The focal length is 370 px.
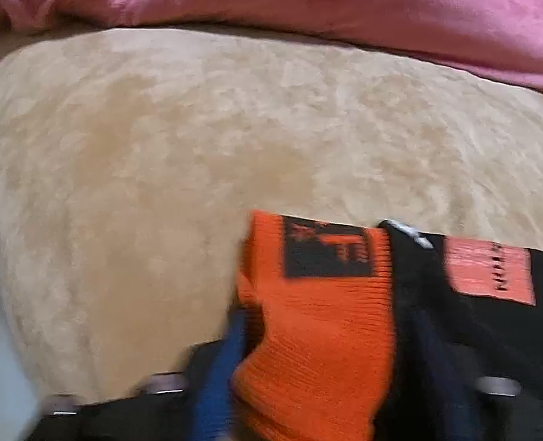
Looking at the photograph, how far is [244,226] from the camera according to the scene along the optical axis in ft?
0.478

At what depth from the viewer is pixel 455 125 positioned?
227mm

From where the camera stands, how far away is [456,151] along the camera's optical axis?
0.207 metres

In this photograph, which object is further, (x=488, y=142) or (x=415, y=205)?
(x=488, y=142)

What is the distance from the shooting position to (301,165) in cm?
17.2

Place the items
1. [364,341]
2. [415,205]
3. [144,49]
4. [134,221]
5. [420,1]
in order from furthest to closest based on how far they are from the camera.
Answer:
[420,1], [144,49], [415,205], [134,221], [364,341]

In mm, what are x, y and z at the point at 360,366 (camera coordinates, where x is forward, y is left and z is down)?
(98, -25, 43)

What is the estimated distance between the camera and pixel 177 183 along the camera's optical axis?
0.504 feet

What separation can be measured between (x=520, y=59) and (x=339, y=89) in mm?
255

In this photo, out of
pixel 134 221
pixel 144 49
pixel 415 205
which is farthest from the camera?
pixel 144 49

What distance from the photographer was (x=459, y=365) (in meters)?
0.077

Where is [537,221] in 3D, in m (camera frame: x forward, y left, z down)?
(0.179, -0.160, 0.000)

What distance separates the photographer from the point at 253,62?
0.230 meters

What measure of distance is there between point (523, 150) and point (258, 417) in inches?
10.28

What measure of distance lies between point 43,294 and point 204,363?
7.5 cm

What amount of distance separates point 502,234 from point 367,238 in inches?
3.72

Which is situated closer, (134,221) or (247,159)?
(134,221)

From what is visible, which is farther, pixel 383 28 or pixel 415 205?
pixel 383 28

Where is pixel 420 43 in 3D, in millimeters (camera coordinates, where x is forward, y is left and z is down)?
(284, -129, -162)

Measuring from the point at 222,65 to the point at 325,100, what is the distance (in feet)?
0.231

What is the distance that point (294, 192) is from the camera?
16.1 centimetres

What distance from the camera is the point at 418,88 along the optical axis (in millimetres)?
252

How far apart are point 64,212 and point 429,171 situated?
184mm
